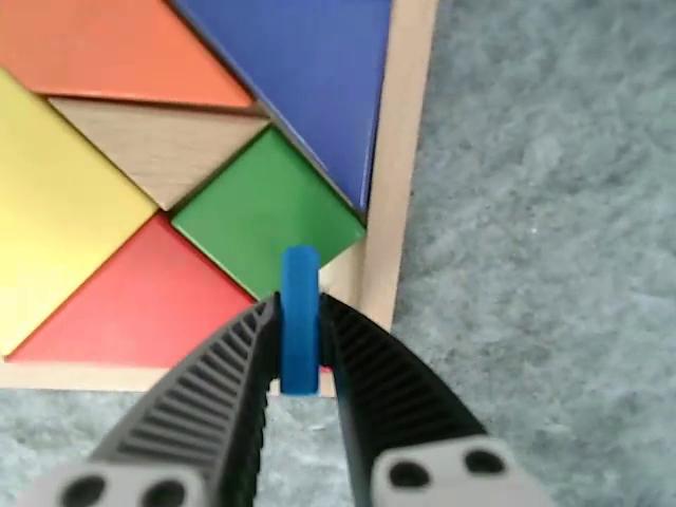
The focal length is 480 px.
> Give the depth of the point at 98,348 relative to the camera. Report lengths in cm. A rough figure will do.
13cm
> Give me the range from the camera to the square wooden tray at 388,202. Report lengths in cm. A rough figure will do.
12cm
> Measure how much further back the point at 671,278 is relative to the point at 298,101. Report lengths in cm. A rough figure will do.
3cm
